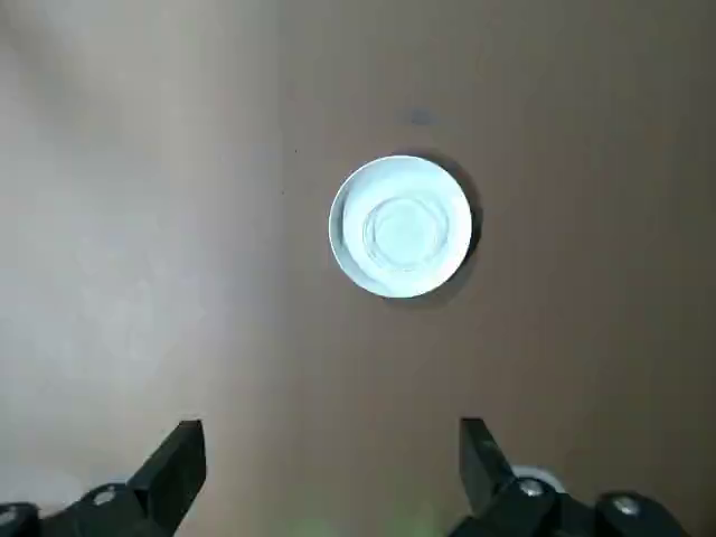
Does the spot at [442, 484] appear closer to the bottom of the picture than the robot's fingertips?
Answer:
Yes.
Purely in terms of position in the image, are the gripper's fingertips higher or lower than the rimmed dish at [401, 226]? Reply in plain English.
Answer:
In the image, the gripper's fingertips appear lower than the rimmed dish at [401, 226].
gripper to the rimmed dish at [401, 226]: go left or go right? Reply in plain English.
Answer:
With respect to the fingers, the rimmed dish at [401, 226] is located on the right.
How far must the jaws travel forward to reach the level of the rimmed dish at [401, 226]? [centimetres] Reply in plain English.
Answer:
The along-axis distance from the fingertips to the rimmed dish at [401, 226] works out to 42.9 cm.
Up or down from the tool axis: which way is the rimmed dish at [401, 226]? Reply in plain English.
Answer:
In the end effector's frame, the vertical direction toward the rimmed dish at [401, 226] is up.
